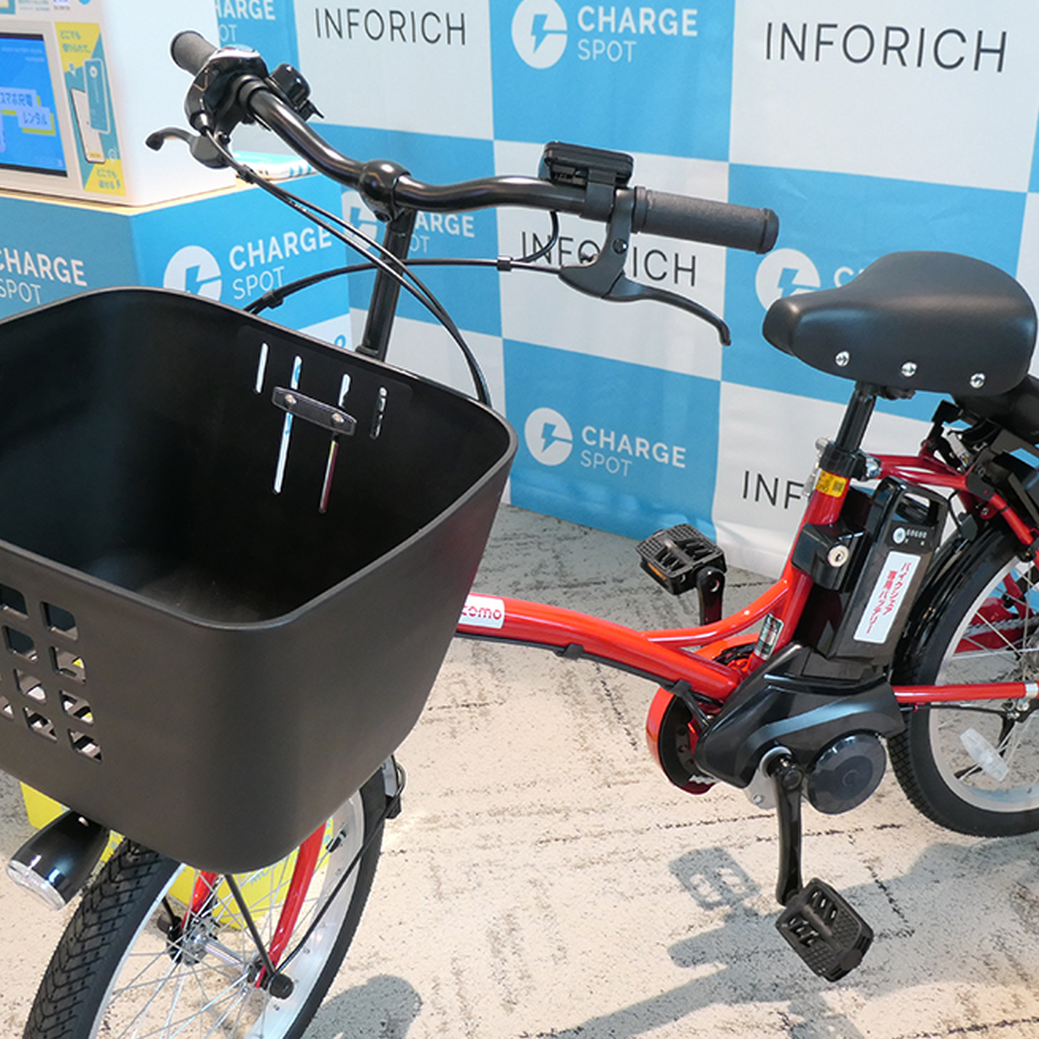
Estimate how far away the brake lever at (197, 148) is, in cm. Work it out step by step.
Edge pixels: (148, 135), (230, 163)
True span ~ 7.9 cm
Span in pixels = sqrt((230 - 148)**2 + (163 - 135)**2) = 87 px
Focal length ~ 1270 px
Depth = focal length * true span / span in pixels = 1270 * 7.9 / 87 = 115.3 cm
